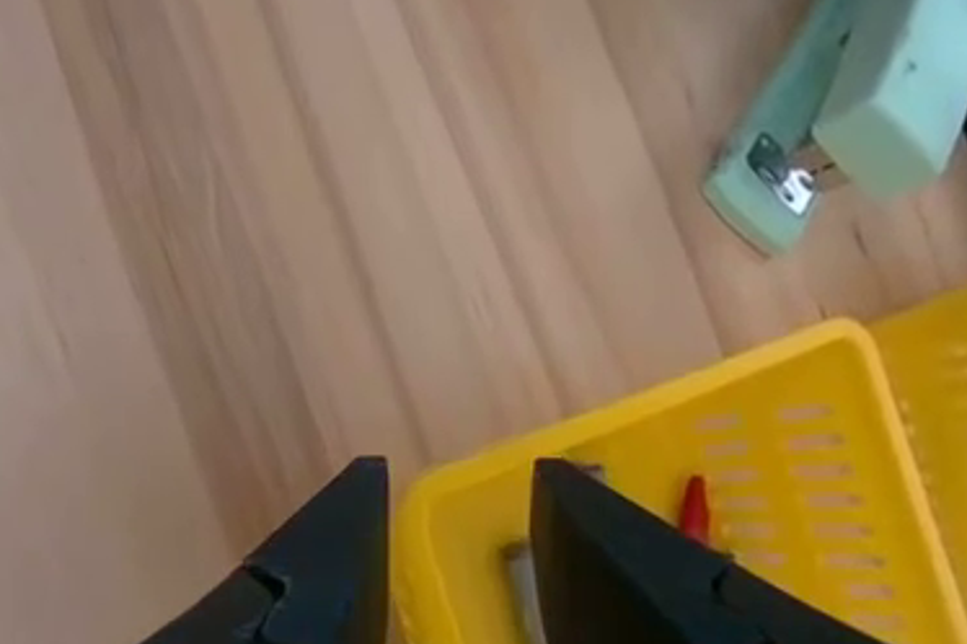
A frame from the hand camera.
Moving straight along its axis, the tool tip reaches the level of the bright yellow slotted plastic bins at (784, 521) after 8 centimetres.
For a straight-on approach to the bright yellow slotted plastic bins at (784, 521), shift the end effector 9 centimetres right and 6 centimetres down.
